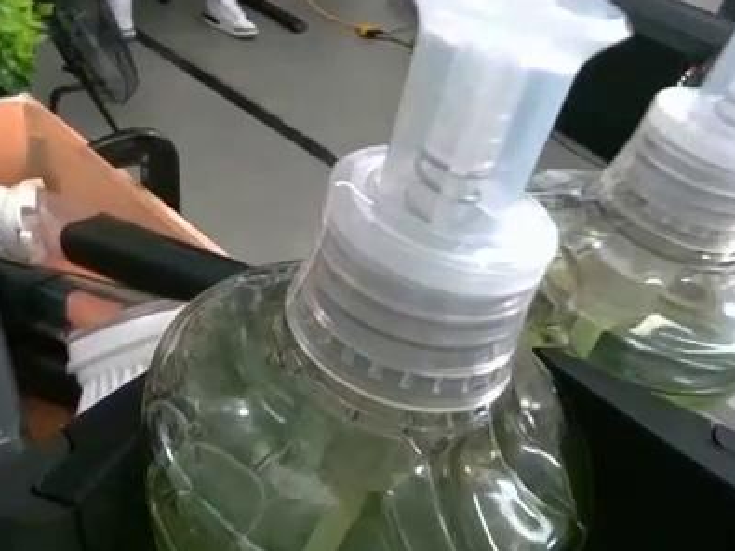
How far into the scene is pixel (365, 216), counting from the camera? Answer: 2.5 in.
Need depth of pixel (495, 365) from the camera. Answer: 2.8 in.
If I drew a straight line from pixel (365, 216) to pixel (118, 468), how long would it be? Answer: 1.5 in.
